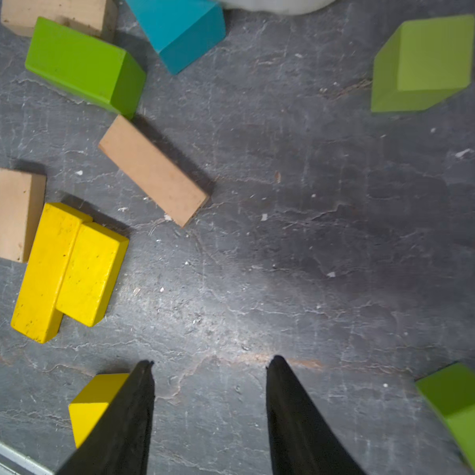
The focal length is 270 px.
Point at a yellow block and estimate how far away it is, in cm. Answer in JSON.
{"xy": [37, 317], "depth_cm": 18.8}
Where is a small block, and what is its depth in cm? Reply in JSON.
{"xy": [135, 154], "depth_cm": 16.8}
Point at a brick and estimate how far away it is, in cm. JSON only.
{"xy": [84, 65], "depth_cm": 15.3}
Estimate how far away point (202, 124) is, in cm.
17.4
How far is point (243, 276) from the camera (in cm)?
17.6
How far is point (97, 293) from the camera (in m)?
0.18
